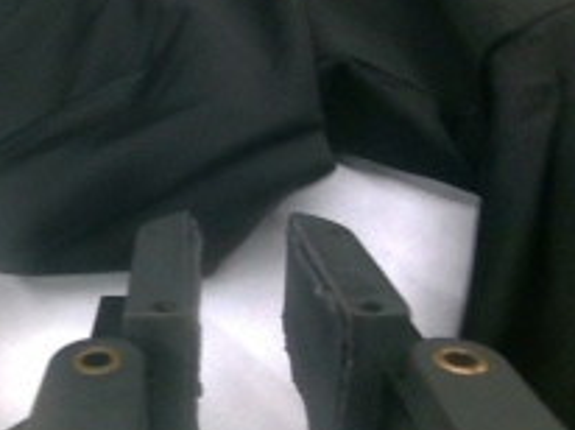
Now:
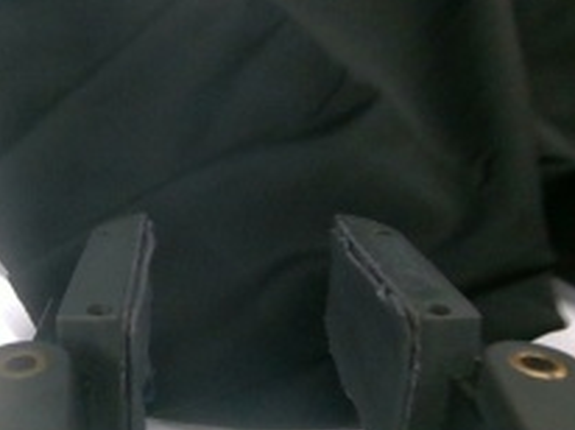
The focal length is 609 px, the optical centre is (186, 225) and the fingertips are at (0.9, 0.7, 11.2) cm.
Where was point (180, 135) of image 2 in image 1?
[54, 95]
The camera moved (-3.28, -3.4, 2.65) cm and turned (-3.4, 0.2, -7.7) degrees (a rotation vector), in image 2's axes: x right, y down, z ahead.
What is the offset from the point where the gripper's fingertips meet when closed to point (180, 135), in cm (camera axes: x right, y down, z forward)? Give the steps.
Match in image 1: (54, 95)
Lens distortion: small
Corrected for the turn = (54, 95) rotated by (3.4, -0.2, 7.7) degrees = (71, 40)
Shift in x = 71 - 180 = -109 px
Pixels from centre = 71 - 186 = -115 px
Depth = (focal length * move right - pixels from centre * move ahead) / shift = (609 * (-3.28) - (-115) * 2.65) / (-109) = (-1997.52 - (-304.75)) / (-109) = -1692.77 / (-109) = 15.5 cm
Right of the camera = (x - centre x) * depth / focal length = (180 - 186) * 15.5 / 609 = -0.2 cm
Down from the camera = (y - centre y) * depth / focal length = (135 - 225) * 15.5 / 609 = -2.3 cm
From the fingertips = (right, down, depth) - fingertips = (-0.2, -2.3, 15.5) - (0.9, 0.7, 11.2) = (-1.1, -3.0, 4.3) cm
Between the fingers? no
